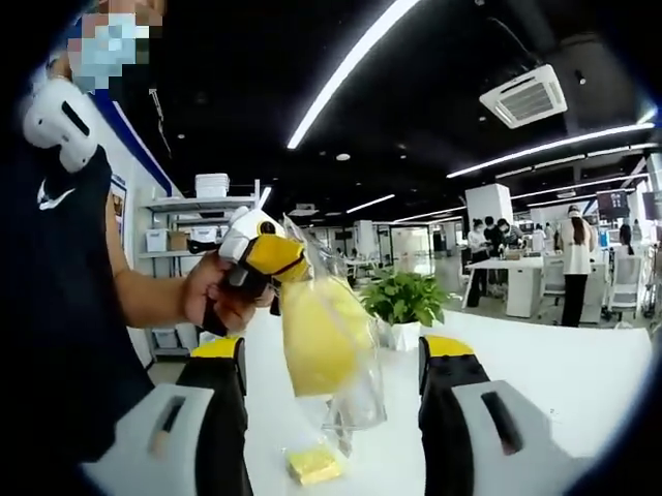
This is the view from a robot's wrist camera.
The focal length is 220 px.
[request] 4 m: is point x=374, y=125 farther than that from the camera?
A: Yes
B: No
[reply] B: No
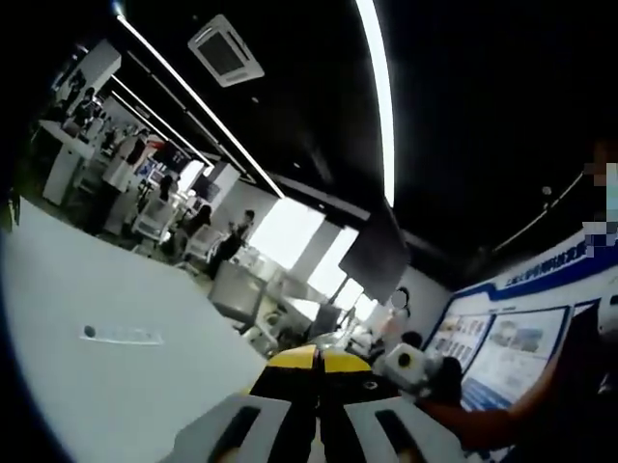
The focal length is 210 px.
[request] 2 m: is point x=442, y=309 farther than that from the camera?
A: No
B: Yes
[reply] B: Yes
